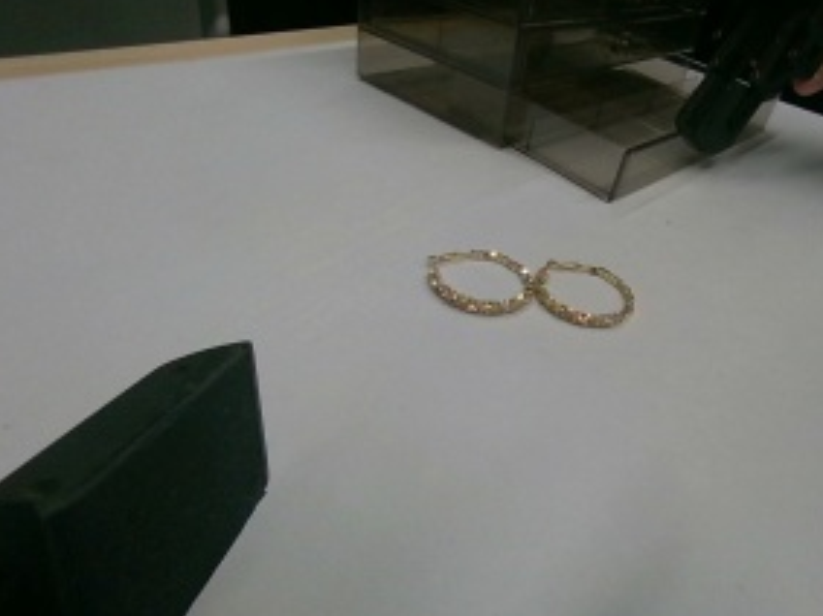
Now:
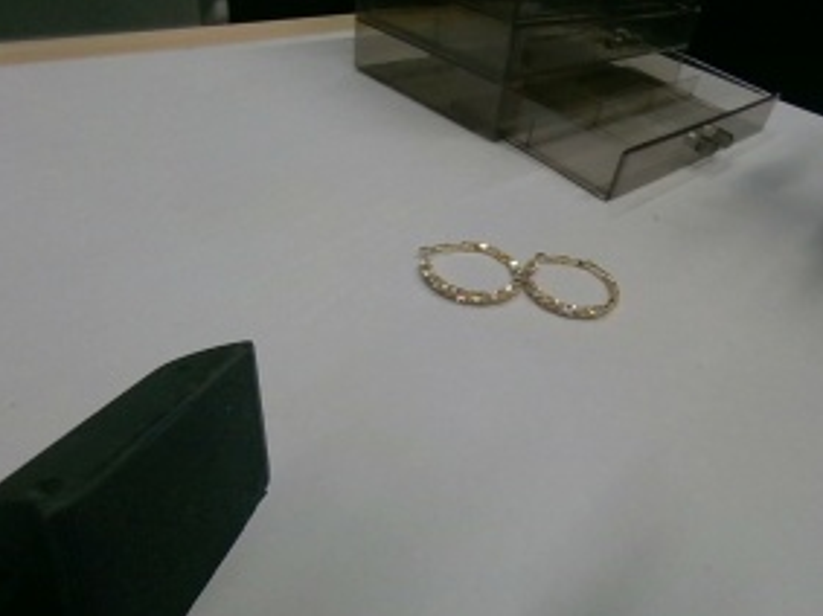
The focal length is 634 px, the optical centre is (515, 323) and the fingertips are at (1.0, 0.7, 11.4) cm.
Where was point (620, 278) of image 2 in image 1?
[634, 285]
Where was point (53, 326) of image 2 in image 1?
[51, 342]
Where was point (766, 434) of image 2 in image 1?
[786, 444]
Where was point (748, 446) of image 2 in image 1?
[769, 456]
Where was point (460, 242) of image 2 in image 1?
[469, 251]
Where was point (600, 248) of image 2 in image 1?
[612, 254]
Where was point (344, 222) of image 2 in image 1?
[349, 231]
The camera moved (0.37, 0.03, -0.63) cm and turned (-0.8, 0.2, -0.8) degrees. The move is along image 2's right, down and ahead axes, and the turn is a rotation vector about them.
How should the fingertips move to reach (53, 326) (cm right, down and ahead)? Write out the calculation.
In image 1: (51, 342)
Lens distortion: small
Without the rotation = (51, 342) rotated by (0.8, -0.2, 0.8) degrees = (48, 327)
Disparity in x = 48 − 53 = -5 px, too small to triangulate
Estimated depth ≈ 20.7 cm
Right of the camera ≈ -15.3 cm
Down from the camera ≈ 0.1 cm
From the fingertips = (right, down, depth) − fingertips = (-15.3, 0.1, 20.7) − (1.0, 0.7, 11.4) = (-16.3, -0.6, 9.3) cm
Between the fingers? no
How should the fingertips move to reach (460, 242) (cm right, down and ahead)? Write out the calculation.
In image 1: (469, 251)
Lens distortion: small
Without the rotation = (469, 251) rotated by (0.8, -0.2, 0.8) degrees = (468, 241)
Disparity in x = 468 − 460 = 8 px, too small to triangulate
Estimated depth ≈ 29.3 cm
Right of the camera = (x − centre x) × depth ÷ focal length = (460 − 515) × 29.3 ÷ 634 = -2.5 cm
Down from the camera = (y − centre y) × depth ÷ focal length = (242 − 323) × 29.3 ÷ 634 = -3.7 cm
From the fingertips = (right, down, depth) − fingertips = (-2.5, -3.7, 29.3) − (1.0, 0.7, 11.4) = (-3.5, -4.4, 17.9) cm
Between the fingers? no
